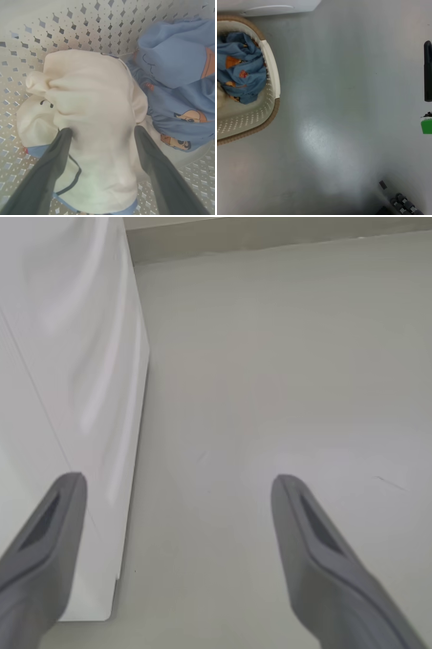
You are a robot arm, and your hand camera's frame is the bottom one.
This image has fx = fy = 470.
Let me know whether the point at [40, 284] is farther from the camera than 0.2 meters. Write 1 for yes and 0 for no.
1
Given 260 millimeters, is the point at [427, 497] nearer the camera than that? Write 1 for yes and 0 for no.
0
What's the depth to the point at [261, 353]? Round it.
Roughly 72 centimeters
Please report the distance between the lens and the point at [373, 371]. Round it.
Roughly 67 centimeters
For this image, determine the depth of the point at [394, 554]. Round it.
Roughly 47 centimeters
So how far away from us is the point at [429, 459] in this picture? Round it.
Roughly 55 centimeters
